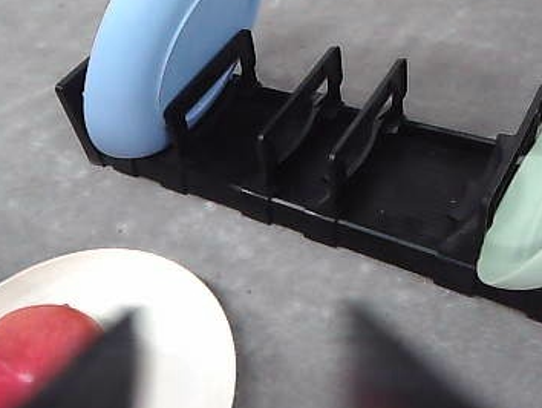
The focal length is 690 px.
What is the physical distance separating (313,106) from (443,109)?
10.1 cm

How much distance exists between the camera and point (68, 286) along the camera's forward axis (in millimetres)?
460

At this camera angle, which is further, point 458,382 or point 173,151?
point 173,151

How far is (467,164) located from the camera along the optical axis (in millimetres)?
481

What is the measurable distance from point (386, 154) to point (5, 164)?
319 mm

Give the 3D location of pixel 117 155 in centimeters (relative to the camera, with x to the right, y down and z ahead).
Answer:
(-11.0, -3.4, 48.7)

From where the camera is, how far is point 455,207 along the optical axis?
45.7 cm

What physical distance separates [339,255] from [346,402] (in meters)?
0.101

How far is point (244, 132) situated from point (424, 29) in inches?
7.69

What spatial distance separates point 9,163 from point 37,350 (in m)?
0.275

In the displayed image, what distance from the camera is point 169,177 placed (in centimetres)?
51.5

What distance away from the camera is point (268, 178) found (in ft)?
1.501

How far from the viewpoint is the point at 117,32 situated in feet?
1.289

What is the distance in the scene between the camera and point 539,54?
55.7cm

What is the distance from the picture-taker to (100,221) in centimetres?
51.4

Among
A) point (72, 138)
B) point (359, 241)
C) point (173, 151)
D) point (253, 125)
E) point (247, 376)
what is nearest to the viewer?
point (247, 376)

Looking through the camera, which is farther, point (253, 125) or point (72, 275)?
point (253, 125)

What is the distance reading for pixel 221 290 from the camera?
453 millimetres

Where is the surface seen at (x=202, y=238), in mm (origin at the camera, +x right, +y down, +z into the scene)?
(-48, 24, 486)

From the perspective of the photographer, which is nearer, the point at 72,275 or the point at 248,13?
the point at 72,275

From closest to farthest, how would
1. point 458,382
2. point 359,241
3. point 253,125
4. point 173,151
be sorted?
point 458,382 < point 359,241 < point 173,151 < point 253,125

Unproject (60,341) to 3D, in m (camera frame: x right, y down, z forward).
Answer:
(-0.110, 0.071, 0.363)

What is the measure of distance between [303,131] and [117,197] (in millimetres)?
153
